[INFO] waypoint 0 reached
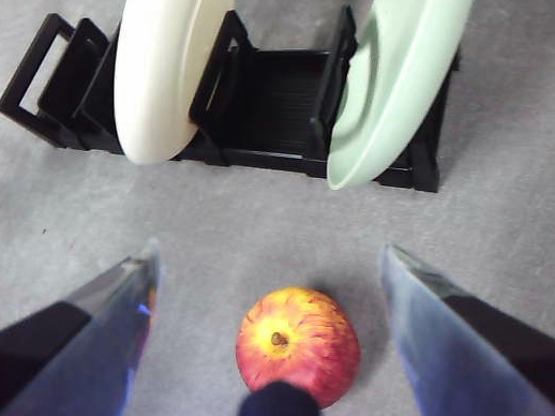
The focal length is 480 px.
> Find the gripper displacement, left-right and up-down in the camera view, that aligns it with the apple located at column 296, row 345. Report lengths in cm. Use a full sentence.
To point right at the apple located at column 296, row 345, I need to shift 1.4 cm right and 12.1 cm down.
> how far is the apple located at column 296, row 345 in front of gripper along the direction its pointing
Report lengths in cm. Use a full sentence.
The remaining forward travel before the fingers are even with the apple located at column 296, row 345 is 10.0 cm.
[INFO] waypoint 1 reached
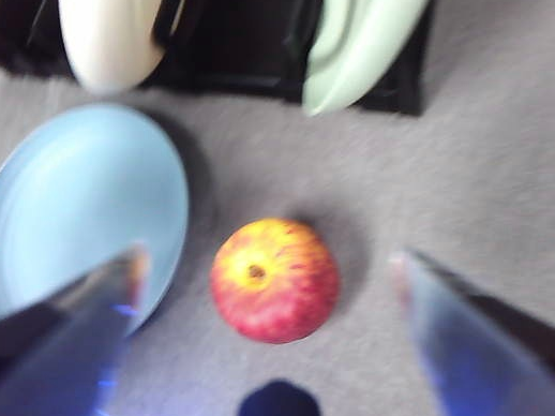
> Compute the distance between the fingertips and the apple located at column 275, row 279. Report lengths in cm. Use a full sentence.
From the end effector fingertips to the apple located at column 275, row 279 it is 12.7 cm.
